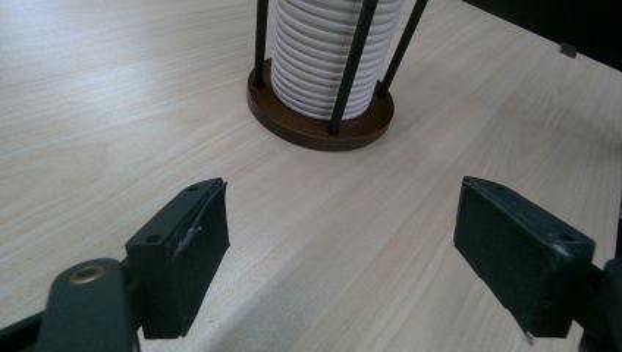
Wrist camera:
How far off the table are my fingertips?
5cm
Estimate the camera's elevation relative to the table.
14cm
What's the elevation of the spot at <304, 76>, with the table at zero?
4cm
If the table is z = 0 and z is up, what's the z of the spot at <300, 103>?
2cm
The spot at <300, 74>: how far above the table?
4cm
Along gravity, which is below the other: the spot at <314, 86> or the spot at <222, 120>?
The spot at <222, 120>
